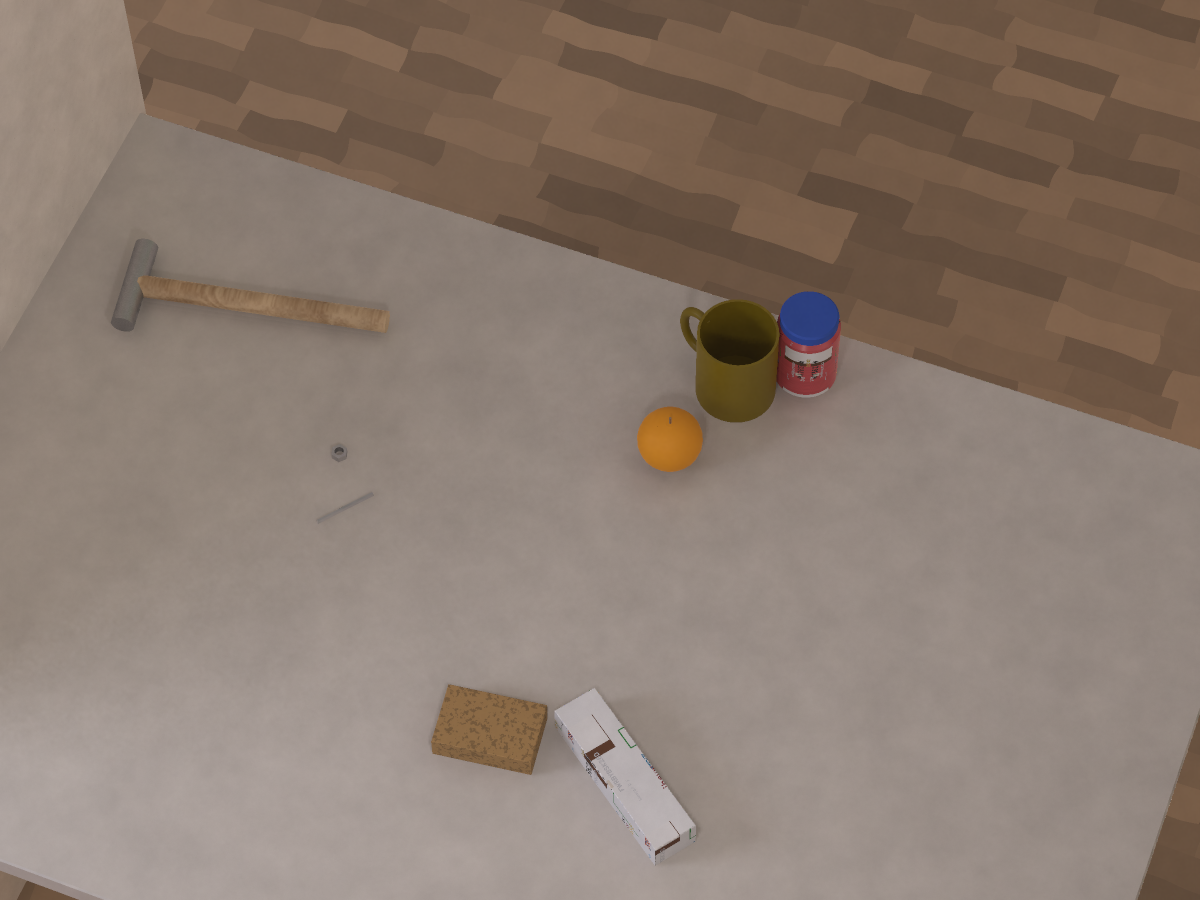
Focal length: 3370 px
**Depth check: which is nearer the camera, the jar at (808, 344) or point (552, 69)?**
jar at (808, 344)

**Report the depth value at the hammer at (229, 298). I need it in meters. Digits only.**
3.77

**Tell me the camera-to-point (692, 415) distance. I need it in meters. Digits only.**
3.65

